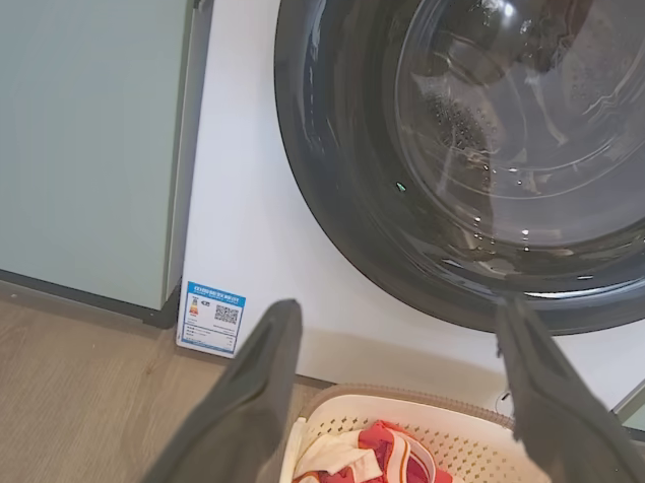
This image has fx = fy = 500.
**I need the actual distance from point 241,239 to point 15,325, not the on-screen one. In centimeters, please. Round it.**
36 cm

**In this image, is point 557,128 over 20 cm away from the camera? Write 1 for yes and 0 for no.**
1

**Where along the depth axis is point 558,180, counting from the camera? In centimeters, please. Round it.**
47 cm

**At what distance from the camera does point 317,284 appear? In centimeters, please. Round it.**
59 cm

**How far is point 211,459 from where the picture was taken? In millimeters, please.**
84 mm

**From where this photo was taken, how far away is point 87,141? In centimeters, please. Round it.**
52 cm

